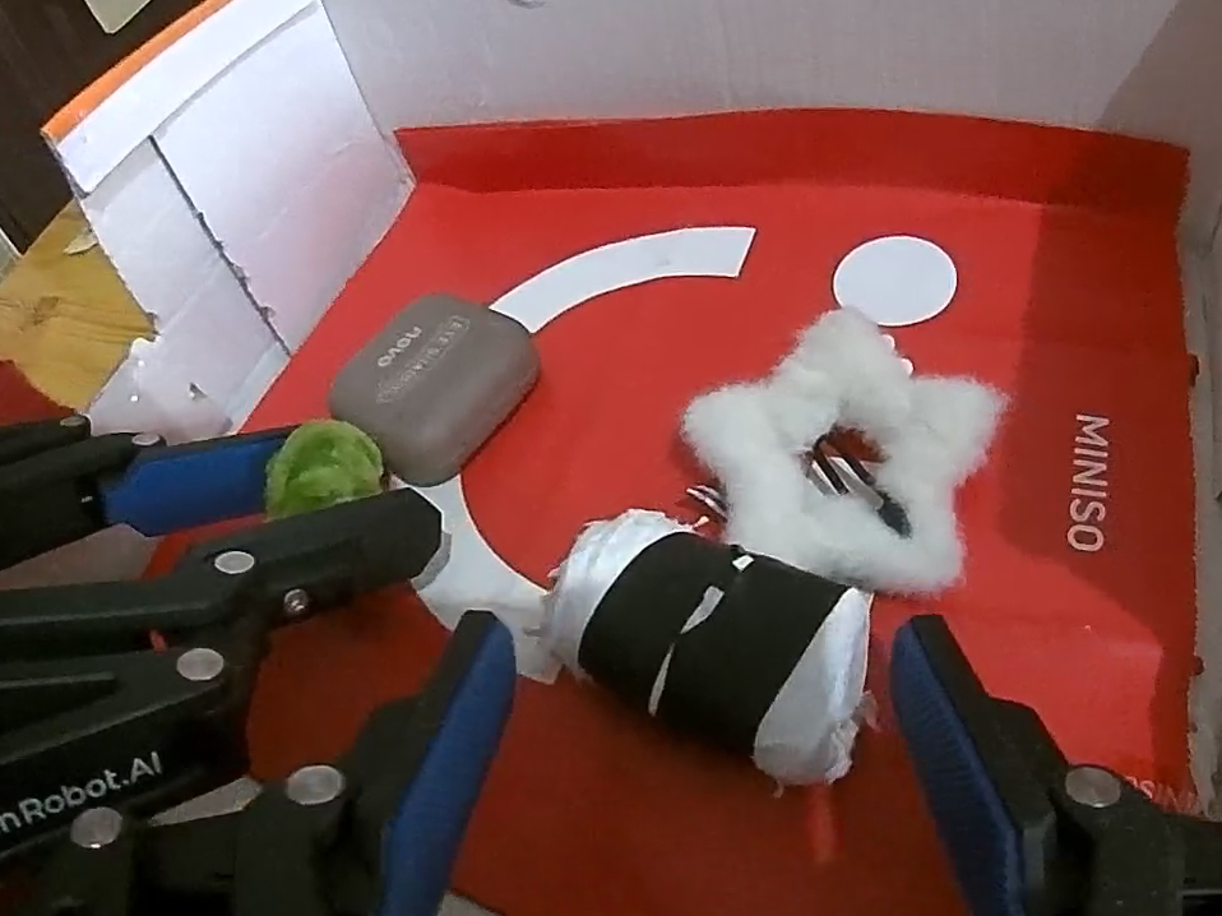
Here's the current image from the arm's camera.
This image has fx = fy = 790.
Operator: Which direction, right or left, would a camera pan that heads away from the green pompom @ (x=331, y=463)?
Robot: right
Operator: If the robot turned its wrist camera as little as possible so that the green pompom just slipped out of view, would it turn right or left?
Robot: right
